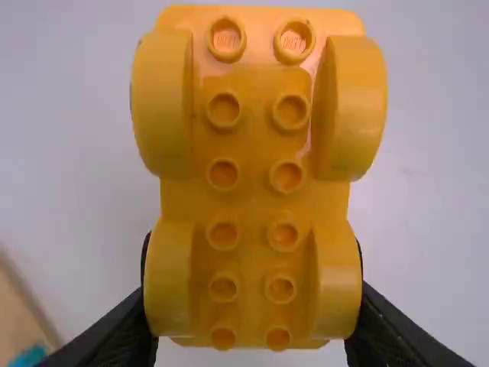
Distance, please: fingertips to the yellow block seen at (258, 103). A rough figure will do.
6 centimetres
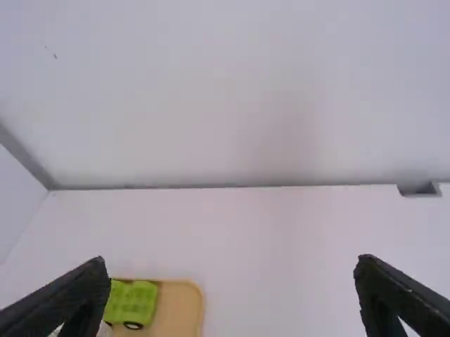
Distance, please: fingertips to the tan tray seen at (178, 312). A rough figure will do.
35 centimetres
